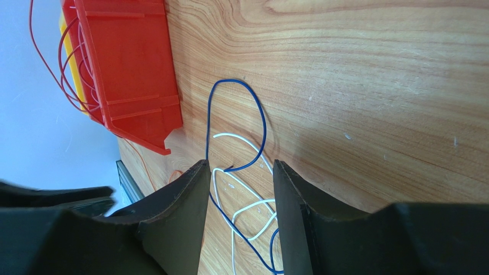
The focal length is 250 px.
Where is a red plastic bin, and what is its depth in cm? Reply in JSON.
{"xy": [124, 25], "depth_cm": 22.8}
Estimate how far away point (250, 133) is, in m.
0.185
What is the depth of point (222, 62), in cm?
19.3
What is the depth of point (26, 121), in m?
0.578
